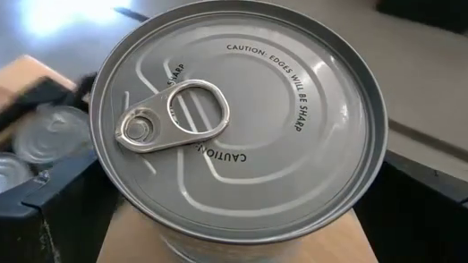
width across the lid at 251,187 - 87 millimetres
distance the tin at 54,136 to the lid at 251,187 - 369 millimetres
